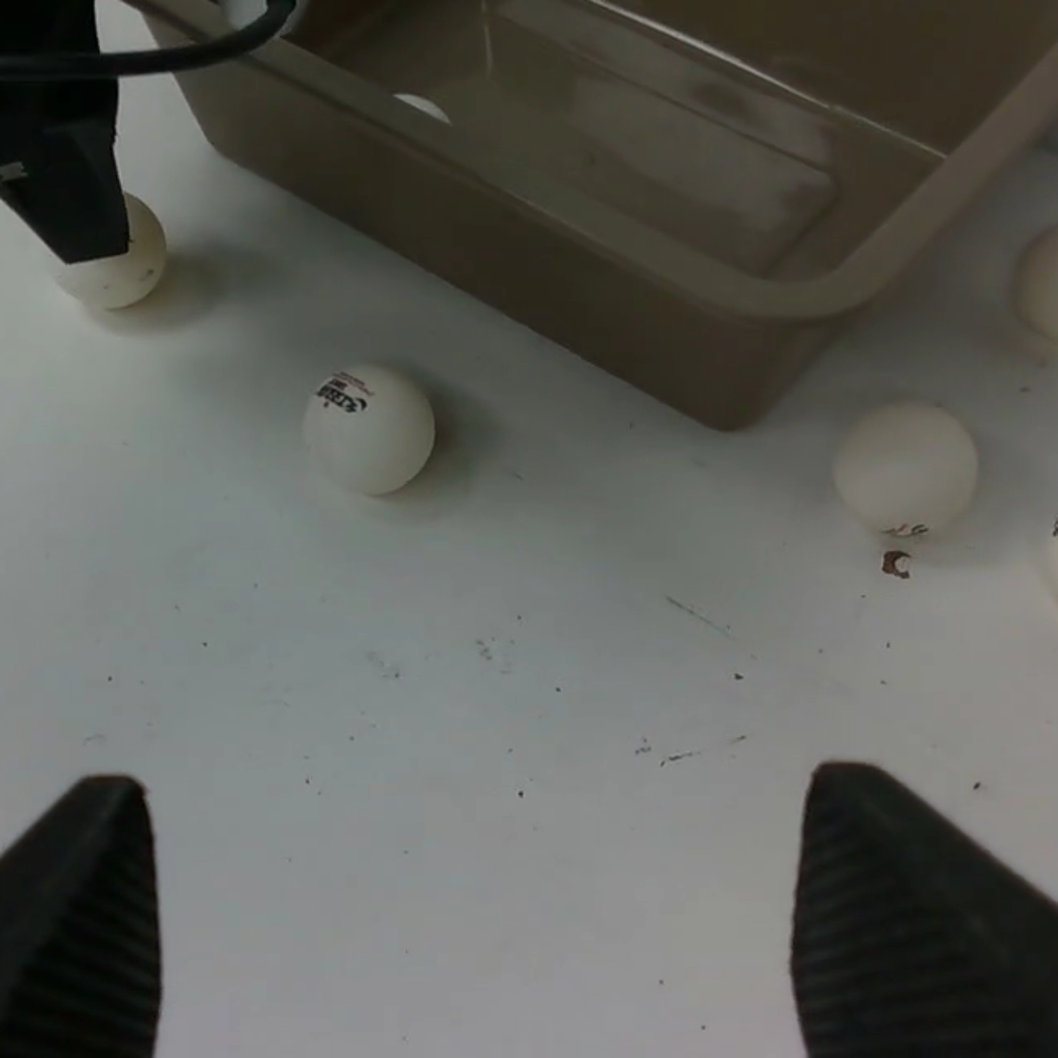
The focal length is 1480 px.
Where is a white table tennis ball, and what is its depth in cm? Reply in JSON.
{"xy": [372, 414], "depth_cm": 43.5}
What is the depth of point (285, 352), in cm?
50.1
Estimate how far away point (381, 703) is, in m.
0.417
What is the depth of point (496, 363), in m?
0.496
